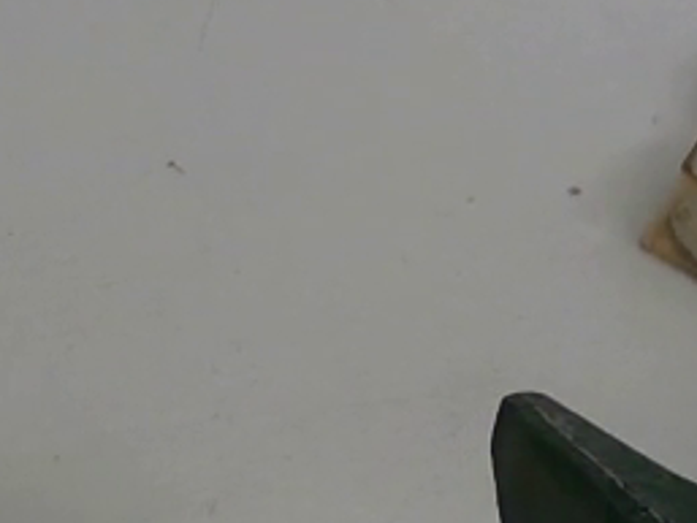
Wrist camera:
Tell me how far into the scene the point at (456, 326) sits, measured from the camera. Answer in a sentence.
From the lens, the point at (456, 326) is about 51.1 cm away.
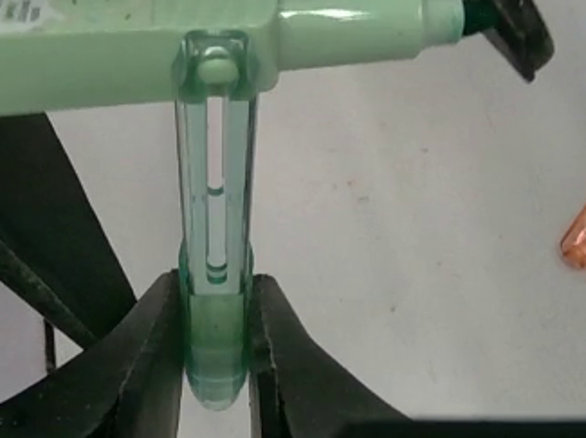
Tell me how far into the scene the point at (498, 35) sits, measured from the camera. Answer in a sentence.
From the lens, the point at (498, 35) is about 10.8 cm away.
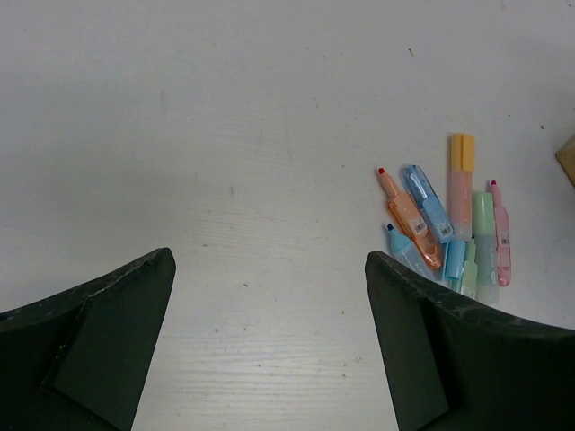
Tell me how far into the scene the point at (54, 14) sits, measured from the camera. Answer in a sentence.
From the lens, the point at (54, 14) is about 27.6 cm away.
